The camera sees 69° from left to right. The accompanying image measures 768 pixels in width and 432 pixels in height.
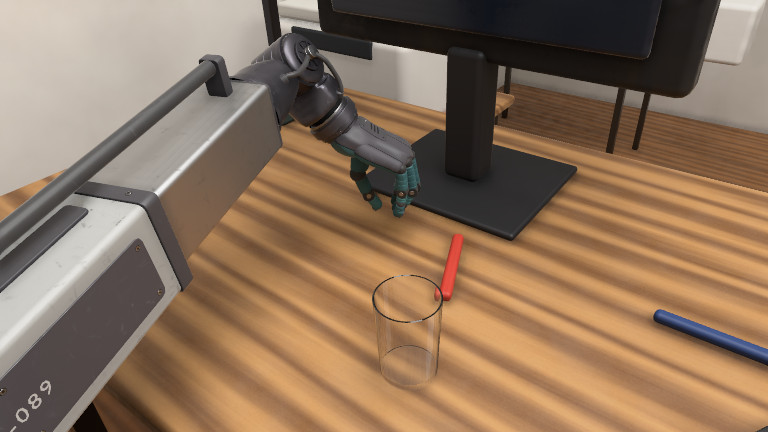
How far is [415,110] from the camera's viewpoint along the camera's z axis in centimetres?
115.6

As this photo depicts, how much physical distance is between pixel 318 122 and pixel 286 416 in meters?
0.34

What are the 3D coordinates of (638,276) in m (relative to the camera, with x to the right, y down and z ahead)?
(0.319, 0.076, 0.694)

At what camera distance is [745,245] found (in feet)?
2.42

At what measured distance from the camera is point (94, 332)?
372 millimetres

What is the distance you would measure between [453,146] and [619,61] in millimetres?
274

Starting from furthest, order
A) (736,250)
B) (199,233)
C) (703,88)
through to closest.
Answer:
(703,88)
(736,250)
(199,233)

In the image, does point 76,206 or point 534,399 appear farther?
point 534,399

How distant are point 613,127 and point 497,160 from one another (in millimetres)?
1365

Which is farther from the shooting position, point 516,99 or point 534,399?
point 516,99

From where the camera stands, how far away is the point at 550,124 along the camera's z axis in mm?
2800

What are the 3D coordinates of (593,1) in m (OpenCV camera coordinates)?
(0.239, -0.244, 0.632)

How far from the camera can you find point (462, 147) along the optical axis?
2.786 feet

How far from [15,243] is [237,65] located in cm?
141.9

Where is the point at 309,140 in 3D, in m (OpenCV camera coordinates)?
(-0.142, -0.144, 1.056)

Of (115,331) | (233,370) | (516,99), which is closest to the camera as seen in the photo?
(115,331)

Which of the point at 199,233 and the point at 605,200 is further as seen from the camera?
the point at 605,200

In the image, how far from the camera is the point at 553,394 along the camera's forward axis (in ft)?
1.81

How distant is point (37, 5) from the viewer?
1.22 meters

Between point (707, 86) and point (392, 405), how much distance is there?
9.052 feet

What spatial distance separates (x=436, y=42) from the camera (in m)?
0.80

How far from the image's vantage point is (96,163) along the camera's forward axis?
1.322 feet

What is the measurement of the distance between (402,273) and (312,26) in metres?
0.98
